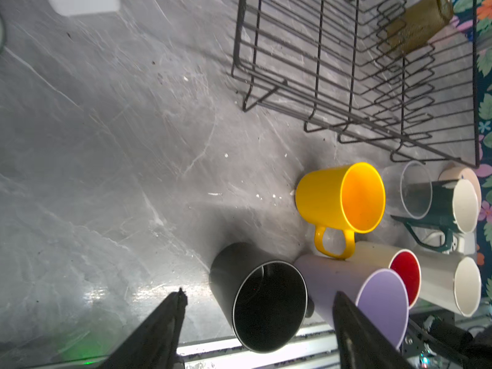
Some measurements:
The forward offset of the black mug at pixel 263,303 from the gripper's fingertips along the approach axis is 116 millimetres.
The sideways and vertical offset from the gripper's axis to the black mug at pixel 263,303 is 9 millimetres right and 160 millimetres down.
